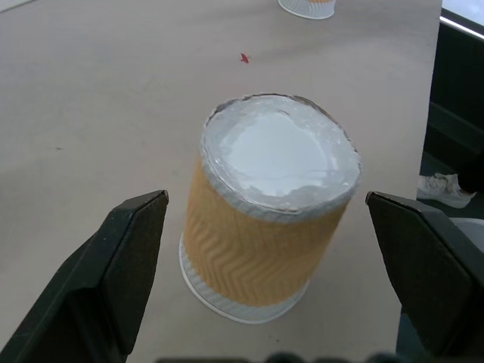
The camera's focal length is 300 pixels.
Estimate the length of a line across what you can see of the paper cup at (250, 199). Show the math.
Physical size ≈ 5.2 cm
Endpoints: (194, 173), (330, 238)
Size in pixels = √((330 − 194)² + (238 − 173)²) = 151 px
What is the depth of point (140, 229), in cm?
7.8
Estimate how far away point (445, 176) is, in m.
1.195
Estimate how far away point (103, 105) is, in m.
0.212
